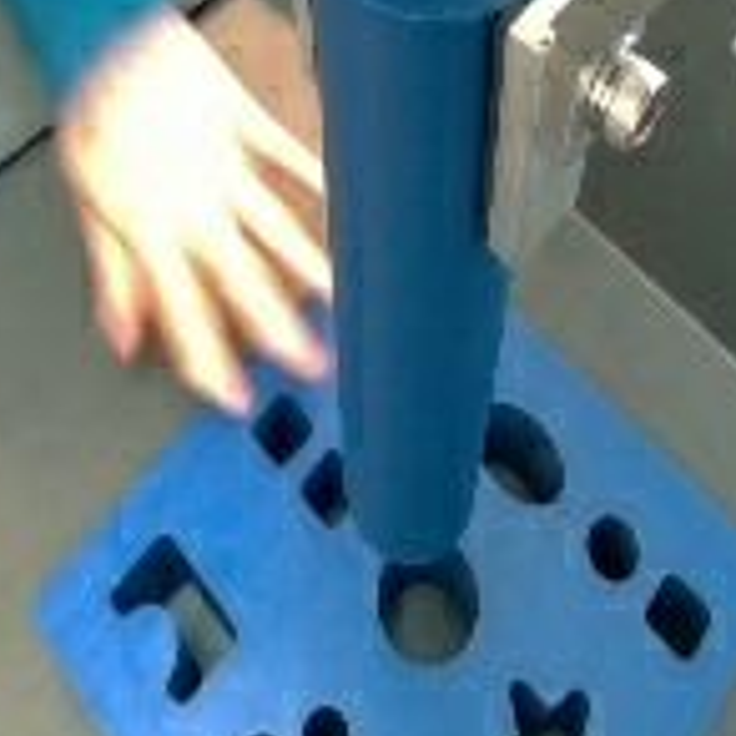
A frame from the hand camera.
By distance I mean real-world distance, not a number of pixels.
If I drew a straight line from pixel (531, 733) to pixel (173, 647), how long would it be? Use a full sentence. Taking depth into account, pixel (531, 733) and pixel (173, 647) are 15.0 cm apart.
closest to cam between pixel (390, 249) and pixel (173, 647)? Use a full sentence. When pixel (390, 249) and pixel (173, 647) are compared by distance to the camera, the closer is pixel (390, 249).
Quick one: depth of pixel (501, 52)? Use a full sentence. Along the camera's viewing axis, pixel (501, 52) is 11.2 cm out.
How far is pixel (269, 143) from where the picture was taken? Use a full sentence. The distance between the lens and pixel (269, 143) is 40.6 cm.
